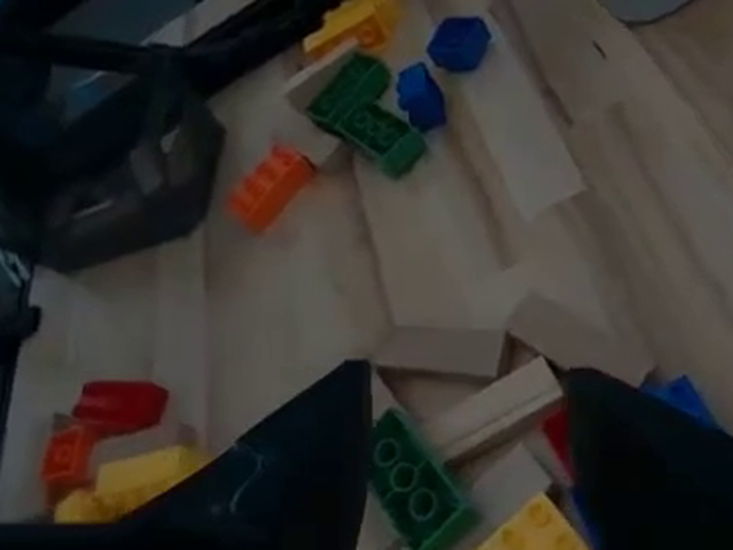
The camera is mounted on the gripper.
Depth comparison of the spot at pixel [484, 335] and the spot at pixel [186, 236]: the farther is the spot at pixel [186, 236].
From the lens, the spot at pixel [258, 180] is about 49.4 cm away.
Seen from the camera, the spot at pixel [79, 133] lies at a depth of 65.9 cm.
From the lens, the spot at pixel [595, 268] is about 34.0 cm away.
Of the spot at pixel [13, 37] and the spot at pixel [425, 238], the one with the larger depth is the spot at pixel [13, 37].
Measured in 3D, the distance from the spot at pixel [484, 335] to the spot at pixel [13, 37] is 48.8 cm.
